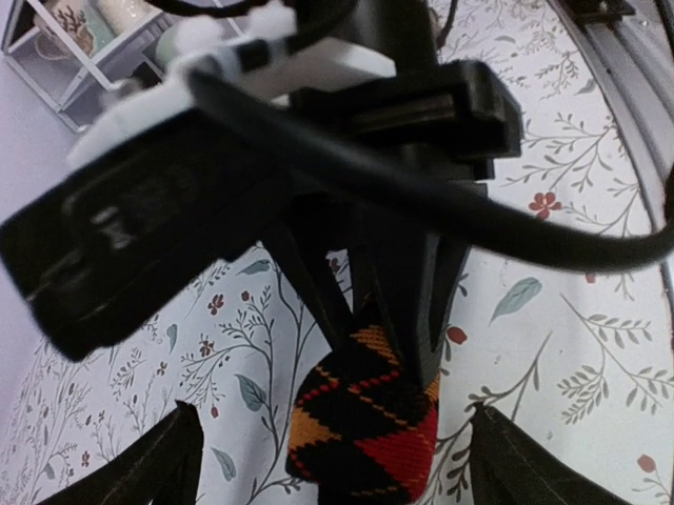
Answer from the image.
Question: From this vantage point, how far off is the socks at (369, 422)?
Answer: 0.103 meters.

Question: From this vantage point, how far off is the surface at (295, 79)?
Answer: 0.075 meters.

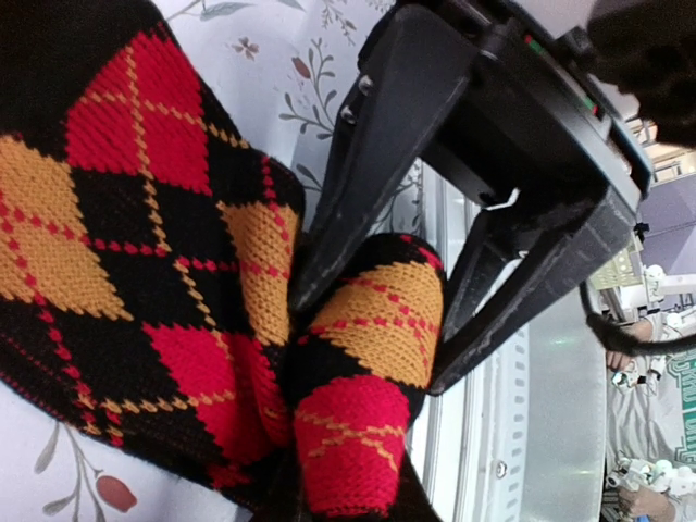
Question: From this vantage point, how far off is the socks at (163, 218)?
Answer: 0.076 meters.

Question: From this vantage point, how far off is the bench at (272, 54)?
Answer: 0.125 meters.

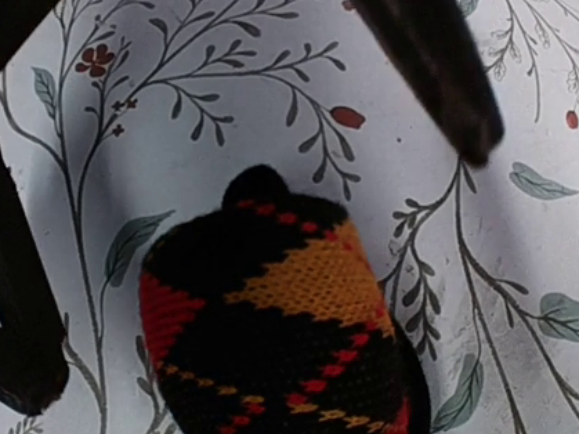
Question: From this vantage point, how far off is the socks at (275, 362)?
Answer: 0.071 meters.

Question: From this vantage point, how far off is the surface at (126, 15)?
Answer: 0.169 meters.

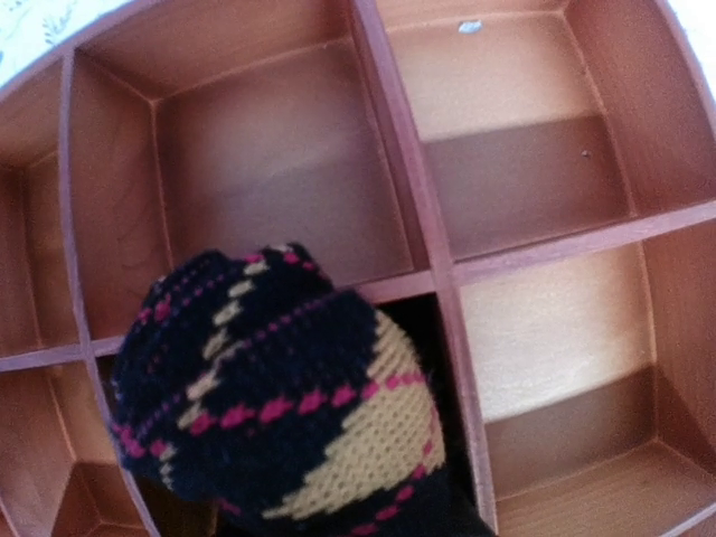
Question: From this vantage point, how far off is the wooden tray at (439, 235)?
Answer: 0.065 meters.

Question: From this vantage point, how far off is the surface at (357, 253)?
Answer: 0.117 meters.

